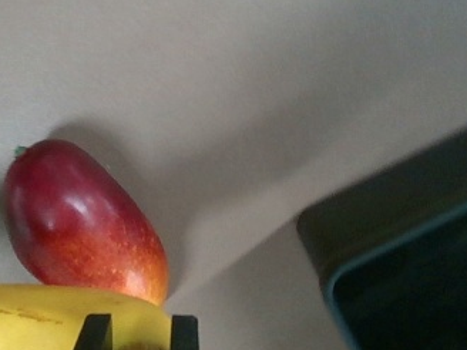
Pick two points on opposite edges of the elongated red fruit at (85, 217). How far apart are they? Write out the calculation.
Actual size ≈ 7.8 cm
Edge pixels: (7, 203), (154, 230)
Apparent size = √((154 - 7)² + (230 - 203)²) = 149 px
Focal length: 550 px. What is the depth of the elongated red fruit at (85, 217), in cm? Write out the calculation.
Distance from the camera = focal length · actual size / apparent size = 550 · 7.8 / 149 = 28.8 cm
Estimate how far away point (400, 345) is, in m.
0.348
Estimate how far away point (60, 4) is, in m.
0.307
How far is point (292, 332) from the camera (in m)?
0.348
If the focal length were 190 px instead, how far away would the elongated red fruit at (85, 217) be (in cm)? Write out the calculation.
Distance from the camera = focal length · actual size / apparent size = 190 · 7.8 / 149 = 9.9 cm
